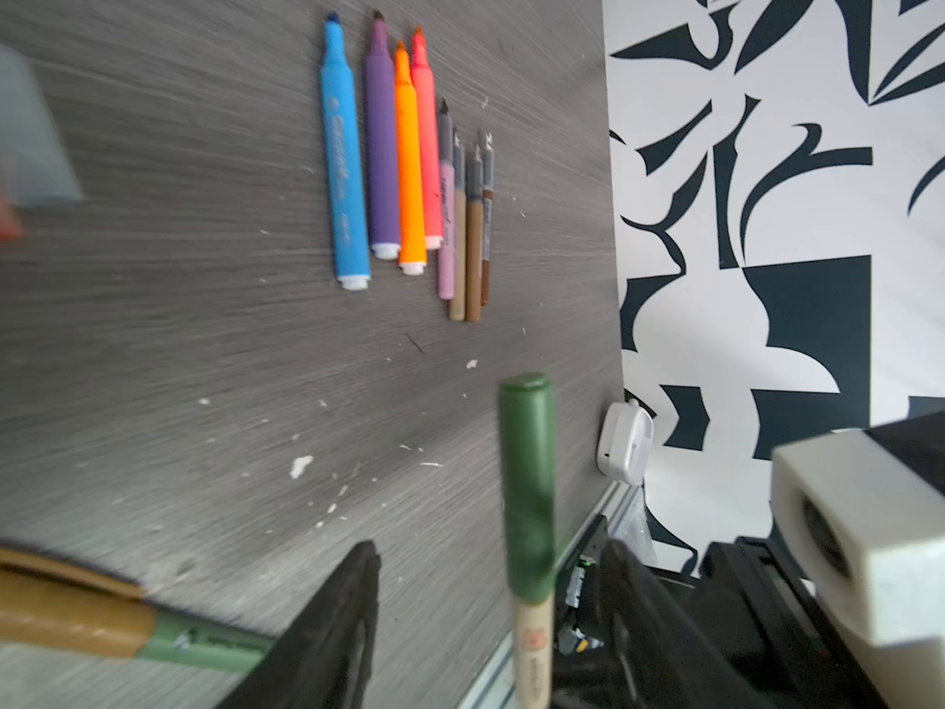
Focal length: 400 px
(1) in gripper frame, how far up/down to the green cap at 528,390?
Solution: 1.7 in up
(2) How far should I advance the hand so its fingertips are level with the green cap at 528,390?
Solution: 0.3 in
